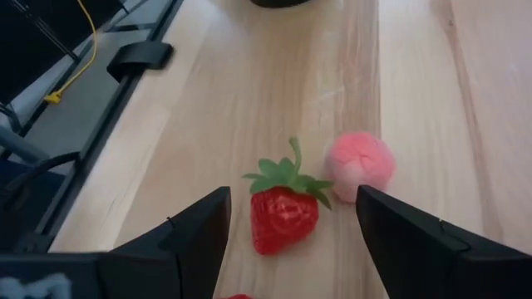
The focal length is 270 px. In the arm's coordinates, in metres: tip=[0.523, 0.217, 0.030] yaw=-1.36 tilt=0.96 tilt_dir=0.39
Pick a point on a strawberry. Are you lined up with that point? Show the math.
Strawberry: pixel (283, 211)
Going straight down, the gripper lands at: (297, 208)
Error right in the image: about -0.006 m
Error up in the image: about -0.002 m
Image right, in the arm's axes = (cos(yaw), sin(yaw)) = (cos(-1.36), sin(-1.36)) = (0.209, -0.978)
Image up, in the arm's axes = (-sin(yaw), cos(yaw)) = (0.978, 0.209)
Move = error right * image right + error up * image up = -0.006 * (0.209, -0.978) + (-0.002) * (0.978, 0.209) = (-0.003, 0.005) m
Goal = tip + move = (0.523, 0.217) + (-0.003, 0.005) = (0.520, 0.222) m
Distance to move = sqrt((-0.003)^2 + 0.005^2) = 0.006 m
Lined up (within 0.02 m)? 0.006 < 0.02, so yes
